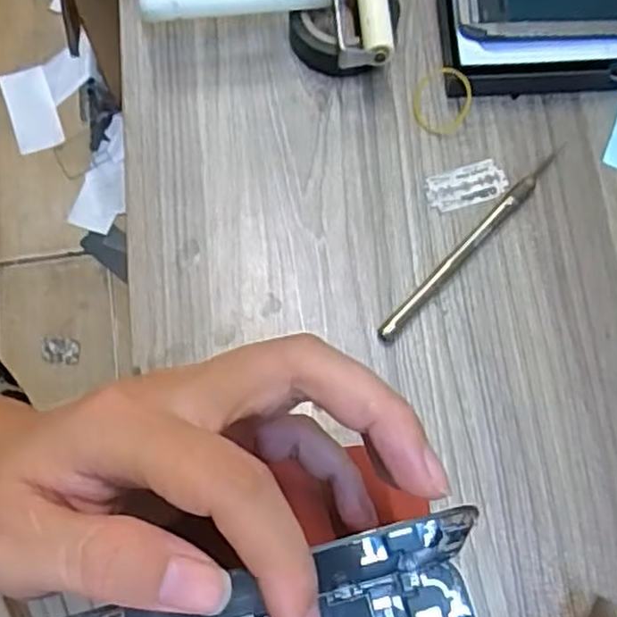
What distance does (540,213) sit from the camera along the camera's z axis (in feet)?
1.219

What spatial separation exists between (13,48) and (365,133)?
1.109 m

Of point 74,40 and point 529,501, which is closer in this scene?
point 529,501

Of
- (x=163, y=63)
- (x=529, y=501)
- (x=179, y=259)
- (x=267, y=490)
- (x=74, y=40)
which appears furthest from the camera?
(x=74, y=40)

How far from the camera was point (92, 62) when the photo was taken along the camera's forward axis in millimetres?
1234

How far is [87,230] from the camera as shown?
46.19 inches

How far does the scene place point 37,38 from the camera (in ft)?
4.266

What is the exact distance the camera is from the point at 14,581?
0.626ft

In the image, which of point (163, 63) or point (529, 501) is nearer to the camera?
point (529, 501)

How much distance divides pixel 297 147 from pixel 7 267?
35.16 inches

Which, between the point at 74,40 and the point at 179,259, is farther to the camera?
the point at 74,40

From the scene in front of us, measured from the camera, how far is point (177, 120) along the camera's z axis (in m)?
0.387

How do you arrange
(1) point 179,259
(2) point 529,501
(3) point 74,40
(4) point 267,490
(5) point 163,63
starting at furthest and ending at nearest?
(3) point 74,40 → (5) point 163,63 → (1) point 179,259 → (2) point 529,501 → (4) point 267,490

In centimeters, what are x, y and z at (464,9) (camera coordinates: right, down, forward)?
(8.0, -15.2, 38.9)

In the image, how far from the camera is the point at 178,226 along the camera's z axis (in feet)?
1.196

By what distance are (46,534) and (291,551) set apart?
6.7cm

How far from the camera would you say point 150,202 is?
1.208ft

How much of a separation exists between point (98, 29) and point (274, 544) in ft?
3.480

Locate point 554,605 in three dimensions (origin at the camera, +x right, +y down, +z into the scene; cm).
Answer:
(10.7, 12.9, 30.0)

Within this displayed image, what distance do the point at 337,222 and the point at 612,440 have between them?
0.168 metres

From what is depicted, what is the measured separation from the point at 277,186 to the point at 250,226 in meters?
0.026

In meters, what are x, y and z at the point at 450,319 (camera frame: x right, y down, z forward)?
(0.068, 0.006, 0.348)

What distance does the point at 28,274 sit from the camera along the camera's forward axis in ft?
3.746
